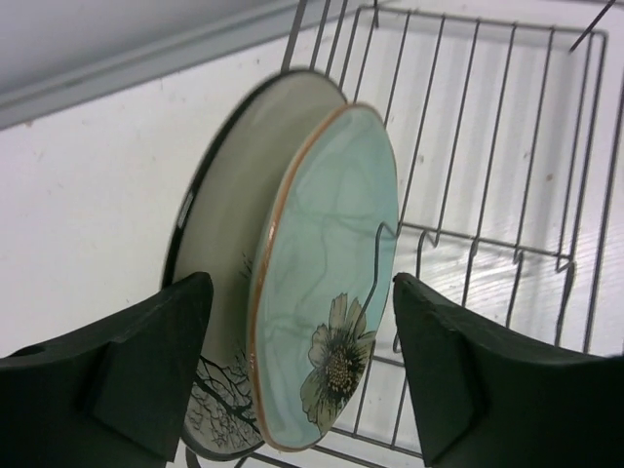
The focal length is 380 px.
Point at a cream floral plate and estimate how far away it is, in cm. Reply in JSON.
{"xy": [230, 195], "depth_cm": 14.0}
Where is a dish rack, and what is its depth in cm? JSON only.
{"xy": [490, 126], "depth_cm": 32.9}
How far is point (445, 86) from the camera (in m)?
0.34
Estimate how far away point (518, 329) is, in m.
0.30
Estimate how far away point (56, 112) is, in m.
0.40
